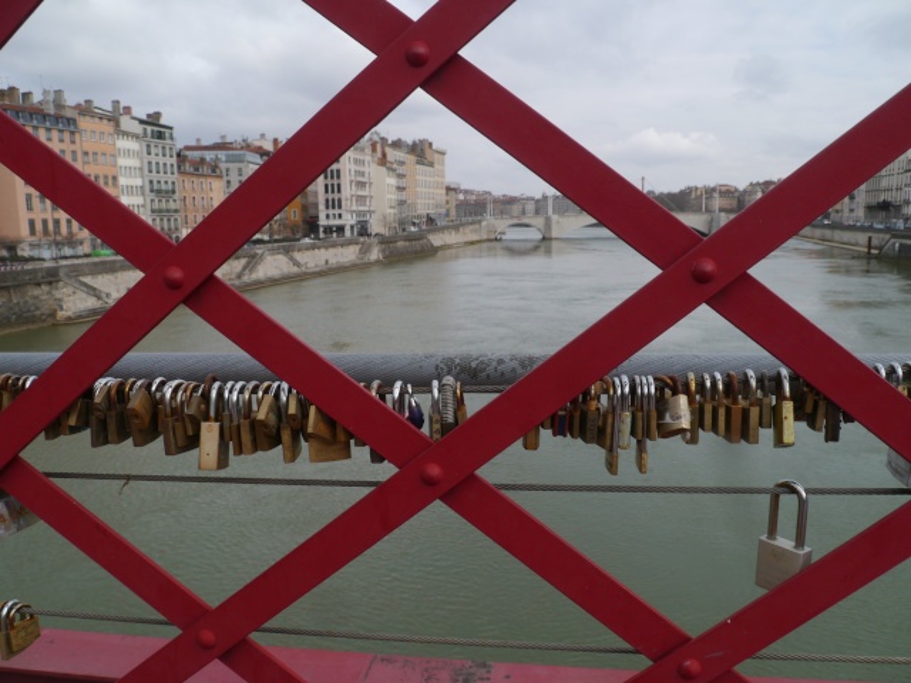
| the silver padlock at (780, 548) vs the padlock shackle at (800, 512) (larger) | The silver padlock |
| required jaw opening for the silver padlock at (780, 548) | 1.6 in |
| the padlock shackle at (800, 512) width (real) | 1.1 in |
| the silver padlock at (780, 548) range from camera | 36.5 in |
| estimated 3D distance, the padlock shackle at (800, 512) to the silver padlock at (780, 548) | 1.2 in |
